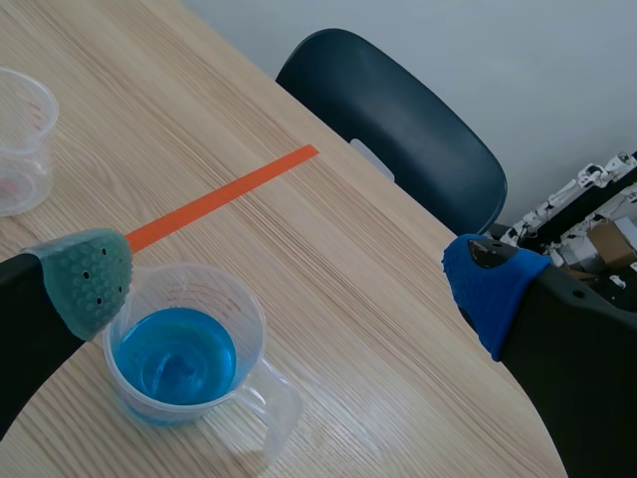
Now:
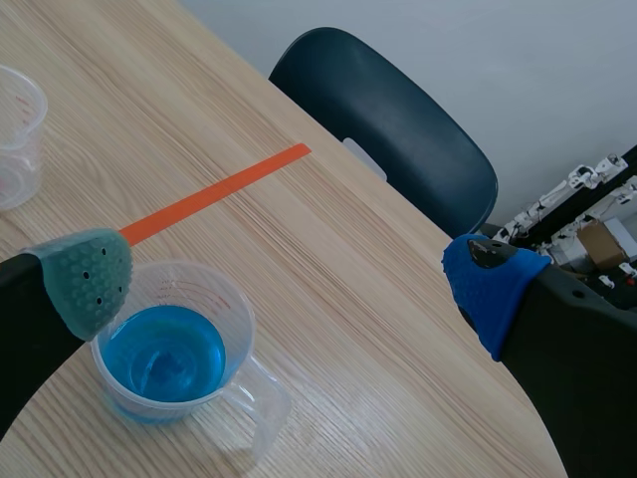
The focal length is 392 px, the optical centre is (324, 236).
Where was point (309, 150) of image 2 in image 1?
[316, 152]
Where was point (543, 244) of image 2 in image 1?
[552, 244]
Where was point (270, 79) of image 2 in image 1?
[277, 80]
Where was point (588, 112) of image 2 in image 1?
[597, 110]
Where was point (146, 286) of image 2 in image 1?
[157, 289]
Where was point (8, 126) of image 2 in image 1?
[20, 131]
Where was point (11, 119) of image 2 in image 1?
[23, 125]
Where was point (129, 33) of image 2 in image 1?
[138, 37]
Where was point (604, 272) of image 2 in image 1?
[615, 272]
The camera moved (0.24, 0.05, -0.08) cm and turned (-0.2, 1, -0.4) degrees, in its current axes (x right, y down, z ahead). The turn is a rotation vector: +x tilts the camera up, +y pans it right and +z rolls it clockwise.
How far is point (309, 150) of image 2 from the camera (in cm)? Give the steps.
Match in image 1: (316, 152)
Lens distortion: small
Corrected for the turn = (316, 152) rotated by (0.2, -1, 0.4) degrees = (310, 150)
Shift in x = 310 - 309 = 1 px, too small to triangulate
Depth: about 53.2 cm
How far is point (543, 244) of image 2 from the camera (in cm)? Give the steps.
Match in image 1: (552, 244)
Lens distortion: small
Corrected for the turn = (552, 244) rotated by (0.2, -1, 0.4) degrees = (543, 244)
Shift in x = 543 - 543 = 0 px, too small to triangulate
Depth: about 188.8 cm
